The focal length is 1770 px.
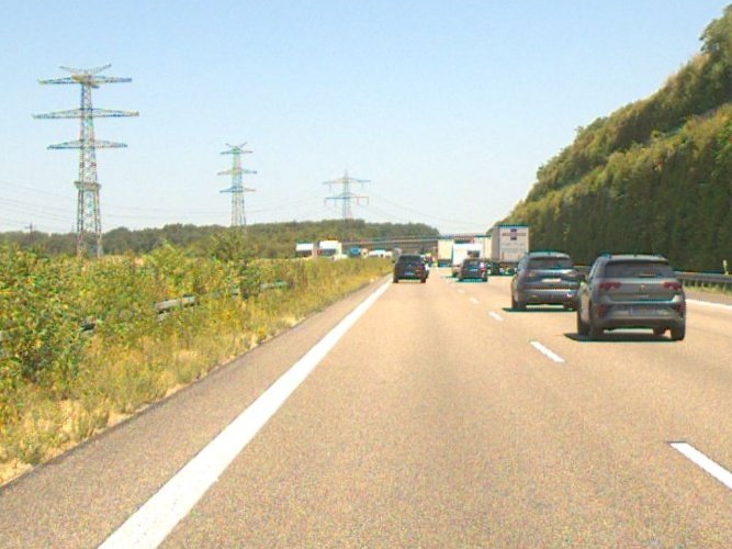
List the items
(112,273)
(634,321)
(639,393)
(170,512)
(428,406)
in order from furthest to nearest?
1. (634,321)
2. (112,273)
3. (639,393)
4. (428,406)
5. (170,512)

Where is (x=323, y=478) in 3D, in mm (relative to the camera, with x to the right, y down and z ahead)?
(-293, 1350, 12360)

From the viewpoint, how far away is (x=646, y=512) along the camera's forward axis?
420 inches

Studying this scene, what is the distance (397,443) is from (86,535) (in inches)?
207

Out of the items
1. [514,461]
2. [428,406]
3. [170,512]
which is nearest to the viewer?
[170,512]

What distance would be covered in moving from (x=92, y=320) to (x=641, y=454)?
10764 millimetres

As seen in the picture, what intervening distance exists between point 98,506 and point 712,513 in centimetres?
373

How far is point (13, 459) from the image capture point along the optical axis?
43.0 ft

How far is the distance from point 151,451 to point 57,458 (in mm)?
835

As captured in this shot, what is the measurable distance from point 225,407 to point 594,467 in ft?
19.3

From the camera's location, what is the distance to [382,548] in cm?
941

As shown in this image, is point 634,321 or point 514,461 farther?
point 634,321

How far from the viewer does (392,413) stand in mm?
17382

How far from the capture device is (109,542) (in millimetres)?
9526

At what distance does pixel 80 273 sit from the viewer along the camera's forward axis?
24.4 meters

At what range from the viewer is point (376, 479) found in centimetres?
1224

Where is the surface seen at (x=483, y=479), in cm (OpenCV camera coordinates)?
(82, 135, 1226)

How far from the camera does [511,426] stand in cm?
1605

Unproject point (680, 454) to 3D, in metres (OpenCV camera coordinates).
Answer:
(2.47, 1.35, 13.82)

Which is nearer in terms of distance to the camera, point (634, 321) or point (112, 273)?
point (112, 273)

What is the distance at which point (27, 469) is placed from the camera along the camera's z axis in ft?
41.7

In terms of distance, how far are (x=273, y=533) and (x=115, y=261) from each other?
1634 centimetres
